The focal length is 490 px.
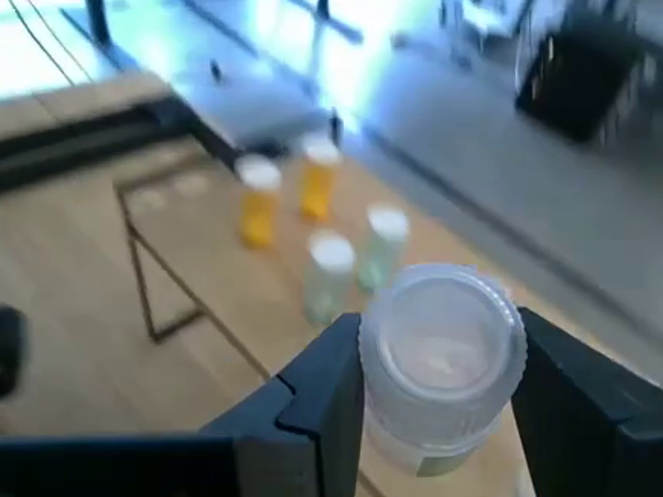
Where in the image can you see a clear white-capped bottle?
[437,351]

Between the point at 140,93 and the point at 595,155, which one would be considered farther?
the point at 595,155

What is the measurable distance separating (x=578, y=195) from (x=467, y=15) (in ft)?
5.814

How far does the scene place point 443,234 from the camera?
406 mm

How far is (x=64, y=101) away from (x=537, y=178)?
2141 millimetres

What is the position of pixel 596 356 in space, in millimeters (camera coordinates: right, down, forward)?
(44, 18, 76)

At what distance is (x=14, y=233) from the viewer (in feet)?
1.773

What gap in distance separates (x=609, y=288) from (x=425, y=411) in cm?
208.5

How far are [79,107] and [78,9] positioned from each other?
8.228ft

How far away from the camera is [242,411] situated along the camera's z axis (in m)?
0.065

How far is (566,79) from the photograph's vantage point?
2515 millimetres

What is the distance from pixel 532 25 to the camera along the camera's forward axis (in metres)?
3.266

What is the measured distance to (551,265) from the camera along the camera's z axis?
190.5 cm

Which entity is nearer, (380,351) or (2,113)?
(380,351)

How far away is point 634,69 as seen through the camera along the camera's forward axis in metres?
2.342

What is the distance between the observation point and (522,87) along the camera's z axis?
277.4 centimetres

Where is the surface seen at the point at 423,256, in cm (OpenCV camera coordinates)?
(7.4, 0.6, 38.6)
